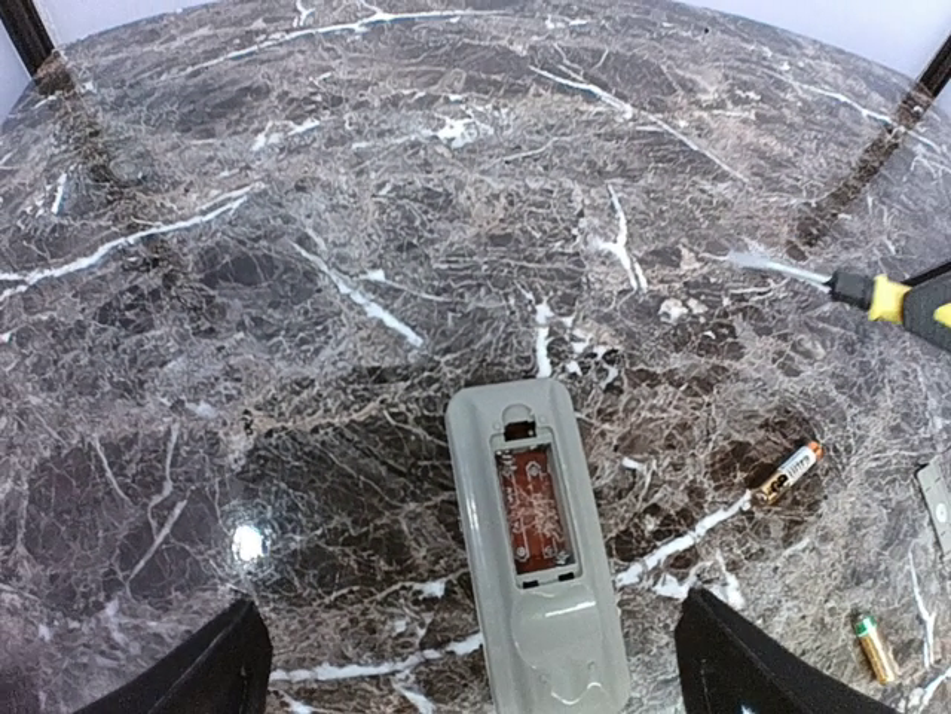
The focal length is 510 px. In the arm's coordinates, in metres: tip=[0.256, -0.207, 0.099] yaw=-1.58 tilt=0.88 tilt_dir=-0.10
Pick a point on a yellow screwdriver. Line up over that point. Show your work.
Yellow screwdriver: at (902, 305)
Spot straight below the gripper: (451, 613)
Offset right in the image: about 0.176 m
Offset up in the image: about 0.091 m
Image right, in the arm's axes = (cos(yaw), sin(yaw)) = (cos(-1.58), sin(-1.58)) = (-0.009, -1.000)
Image up, in the arm's axes = (-sin(yaw), cos(yaw)) = (1.000, -0.009)
Move = offset right * image right + offset up * image up = 0.176 * (-0.009, -1.000) + 0.091 * (1.000, -0.009) = (0.089, -0.177) m
Goal = tip + move = (0.256, -0.207) + (0.089, -0.177) = (0.345, -0.384) m
Length of the move = sqrt(0.089^2 + (-0.177)^2) = 0.198 m
Lined up already (within 0.02 m)? 0.198 >= 0.02, so no
